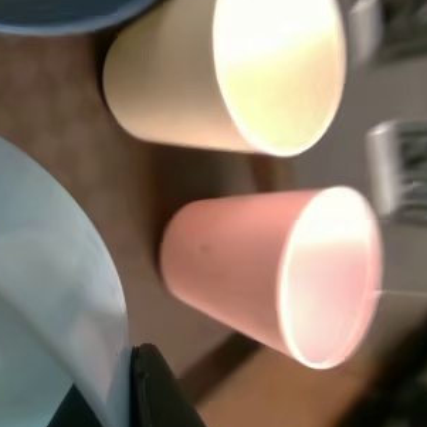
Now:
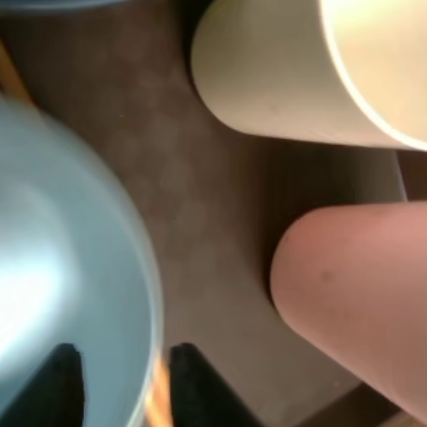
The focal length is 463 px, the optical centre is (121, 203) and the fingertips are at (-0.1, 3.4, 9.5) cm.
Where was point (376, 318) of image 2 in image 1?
[241, 274]
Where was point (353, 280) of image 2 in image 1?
[224, 249]
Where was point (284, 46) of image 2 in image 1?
[186, 67]
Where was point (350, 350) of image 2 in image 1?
[224, 301]
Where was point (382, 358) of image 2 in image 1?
[246, 303]
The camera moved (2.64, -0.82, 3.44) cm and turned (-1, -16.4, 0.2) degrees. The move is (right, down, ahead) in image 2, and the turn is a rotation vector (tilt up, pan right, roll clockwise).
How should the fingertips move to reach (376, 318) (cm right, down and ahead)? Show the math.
In image 1: (241, 274)
Lens distortion: small
Without the rotation = (241, 274) rotated by (1, 16.4, -0.2) degrees = (398, 274)
Parallax in y = 274 - 318 = -44 px
Pixels from centre = 274 - 203 = 71 px
Depth = (focal length * move down - pixels from centre * move ahead) / parallax = (463 * (-0.82) - 71 * 3.44) / (-44) = (-379.66 - 244.24) / (-44) = -623.9 / (-44) = 14.2 cm
Right of the camera = (x - centre x) * depth / focal length = (376 - 121) * 14.2 / 463 = 7.8 cm
Down from the camera = (y - centre y) * depth / focal length = (318 - 203) * 14.2 / 463 = 3.5 cm
Offset = (right, down, depth) - fingertips = (7.8, 3.5, 14.2) - (-0.1, 3.4, 9.5) = (7.9, 0.1, 4.7) cm
Between the fingers? no
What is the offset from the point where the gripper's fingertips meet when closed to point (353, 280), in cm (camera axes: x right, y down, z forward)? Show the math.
In image 1: (224, 249)
Lens distortion: small
Without the rotation = (224, 249) rotated by (1, 16.4, -0.2) degrees = (377, 245)
Parallax in y = 245 - 280 = -35 px
Pixels from centre = 245 - 203 = 42 px
Depth = (focal length * move down - pixels from centre * move ahead) / parallax = (463 * (-0.82) - 42 * 3.44) / (-35) = (-379.66 - 144.48) / (-35) = -524.14 / (-35) = 15.0 cm
Right of the camera = (x - centre x) * depth / focal length = (353 - 121) * 15.0 / 463 = 7.5 cm
Down from the camera = (y - centre y) * depth / focal length = (280 - 203) * 15.0 / 463 = 2.5 cm
Offset = (right, down, depth) - fingertips = (7.5, 2.5, 15.0) - (-0.1, 3.4, 9.5) = (7.6, -0.9, 5.5) cm
Between the fingers? no
